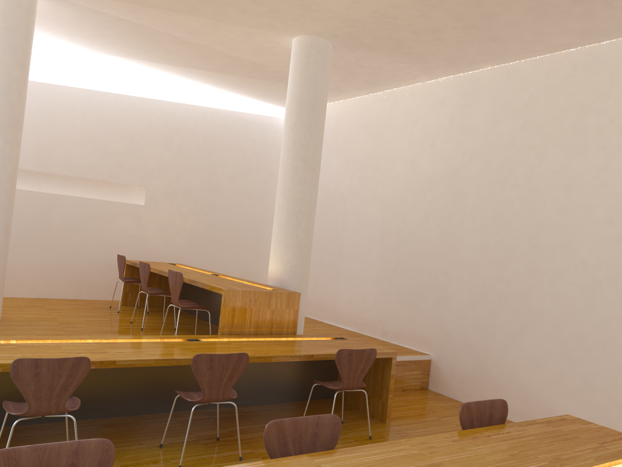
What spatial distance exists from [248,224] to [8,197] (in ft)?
13.1

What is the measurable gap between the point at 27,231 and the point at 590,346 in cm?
654

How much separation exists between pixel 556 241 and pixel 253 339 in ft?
9.21

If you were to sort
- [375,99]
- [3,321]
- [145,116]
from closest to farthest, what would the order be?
[3,321], [375,99], [145,116]

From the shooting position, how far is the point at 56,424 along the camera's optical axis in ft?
12.3

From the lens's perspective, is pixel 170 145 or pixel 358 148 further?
pixel 170 145

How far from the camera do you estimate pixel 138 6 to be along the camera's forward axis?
5327 millimetres

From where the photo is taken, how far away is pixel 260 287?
528cm

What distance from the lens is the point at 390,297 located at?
6.54 metres

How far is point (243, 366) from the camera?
11.4 ft

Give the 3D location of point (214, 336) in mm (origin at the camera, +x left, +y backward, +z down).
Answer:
(786, -4395, 840)

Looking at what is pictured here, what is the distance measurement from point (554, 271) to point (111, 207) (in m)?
5.69

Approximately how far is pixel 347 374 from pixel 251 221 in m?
5.03

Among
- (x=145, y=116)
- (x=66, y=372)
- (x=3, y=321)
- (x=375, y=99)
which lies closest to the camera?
(x=66, y=372)

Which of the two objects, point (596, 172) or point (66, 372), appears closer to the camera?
point (66, 372)

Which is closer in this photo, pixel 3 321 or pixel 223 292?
pixel 223 292

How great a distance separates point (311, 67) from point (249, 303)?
2.47m

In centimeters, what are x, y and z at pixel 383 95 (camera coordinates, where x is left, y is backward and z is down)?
(-95, -702, -180)

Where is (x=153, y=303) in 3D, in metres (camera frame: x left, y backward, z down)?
(2.15, -7.36, 0.96)

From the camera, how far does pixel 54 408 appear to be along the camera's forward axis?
2882 millimetres

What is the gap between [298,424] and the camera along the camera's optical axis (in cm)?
227

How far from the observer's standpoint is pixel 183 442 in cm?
366

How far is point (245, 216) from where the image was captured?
8.65 metres
